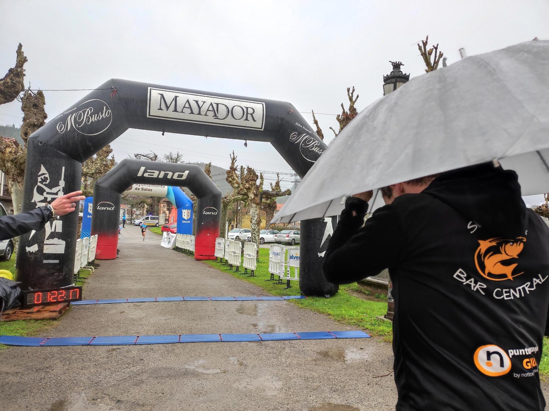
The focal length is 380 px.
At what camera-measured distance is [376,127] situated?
1.50m

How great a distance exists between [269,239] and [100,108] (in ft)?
87.7

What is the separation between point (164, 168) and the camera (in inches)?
671

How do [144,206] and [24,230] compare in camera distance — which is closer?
[24,230]

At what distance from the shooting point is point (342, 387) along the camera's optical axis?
4.07 m

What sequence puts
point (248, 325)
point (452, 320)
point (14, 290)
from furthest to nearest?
point (248, 325)
point (14, 290)
point (452, 320)

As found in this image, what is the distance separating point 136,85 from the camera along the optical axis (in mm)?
8125

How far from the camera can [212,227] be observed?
18.0 meters

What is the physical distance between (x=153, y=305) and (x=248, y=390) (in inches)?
186

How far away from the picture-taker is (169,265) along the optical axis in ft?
52.4

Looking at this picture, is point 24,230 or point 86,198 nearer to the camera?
point 24,230

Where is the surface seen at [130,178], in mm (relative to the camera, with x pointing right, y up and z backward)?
(-6264, 1161, -16688)

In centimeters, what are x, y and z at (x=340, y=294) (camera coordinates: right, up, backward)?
(166, -223, -964)

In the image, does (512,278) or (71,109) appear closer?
(512,278)

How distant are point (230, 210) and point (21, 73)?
30.4m

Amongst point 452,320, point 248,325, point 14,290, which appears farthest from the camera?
point 248,325

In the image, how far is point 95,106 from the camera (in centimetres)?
766

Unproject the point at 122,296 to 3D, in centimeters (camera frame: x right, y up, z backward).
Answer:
(-360, -216, -906)

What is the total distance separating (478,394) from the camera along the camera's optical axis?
1.26m

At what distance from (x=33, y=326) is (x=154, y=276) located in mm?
6615

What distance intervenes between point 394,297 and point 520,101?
78 centimetres

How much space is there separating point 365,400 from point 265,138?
256 inches

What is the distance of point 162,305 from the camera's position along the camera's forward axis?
26.5ft
